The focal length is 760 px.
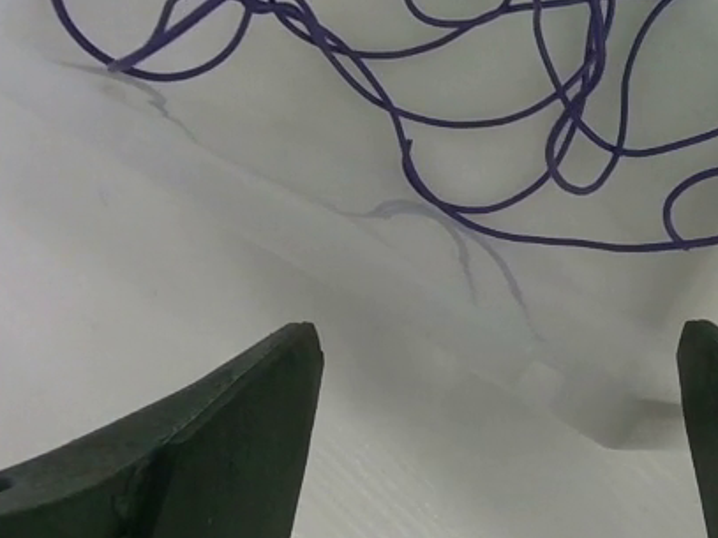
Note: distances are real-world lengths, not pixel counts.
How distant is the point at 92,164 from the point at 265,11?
0.069 m

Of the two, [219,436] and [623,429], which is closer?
[219,436]

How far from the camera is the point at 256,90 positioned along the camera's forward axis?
22.2cm

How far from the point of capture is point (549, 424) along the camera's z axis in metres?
0.212

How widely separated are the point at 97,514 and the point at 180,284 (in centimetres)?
16.6

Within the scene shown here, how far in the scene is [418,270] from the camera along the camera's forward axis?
217mm

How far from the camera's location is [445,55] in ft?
0.667

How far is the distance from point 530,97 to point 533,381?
0.079m

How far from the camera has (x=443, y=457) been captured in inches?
8.76

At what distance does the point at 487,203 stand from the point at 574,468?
0.079m

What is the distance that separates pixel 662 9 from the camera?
186mm

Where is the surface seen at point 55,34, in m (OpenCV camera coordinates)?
(-0.086, -0.068, 0.238)

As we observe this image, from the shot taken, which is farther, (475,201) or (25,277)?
(25,277)

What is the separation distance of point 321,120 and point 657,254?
0.329 ft

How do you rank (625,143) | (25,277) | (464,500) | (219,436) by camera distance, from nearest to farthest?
1. (219,436)
2. (625,143)
3. (464,500)
4. (25,277)

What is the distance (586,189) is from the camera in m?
0.200

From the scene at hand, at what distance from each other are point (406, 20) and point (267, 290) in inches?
3.40

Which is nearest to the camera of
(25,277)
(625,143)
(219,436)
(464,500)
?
(219,436)

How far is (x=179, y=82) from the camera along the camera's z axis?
0.751 feet

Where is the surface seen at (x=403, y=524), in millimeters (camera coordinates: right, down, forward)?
(14, 75, 229)

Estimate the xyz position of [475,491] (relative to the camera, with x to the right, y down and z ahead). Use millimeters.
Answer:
(34, 65, 221)

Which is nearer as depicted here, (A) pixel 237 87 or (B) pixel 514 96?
(B) pixel 514 96

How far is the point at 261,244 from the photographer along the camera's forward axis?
0.229m
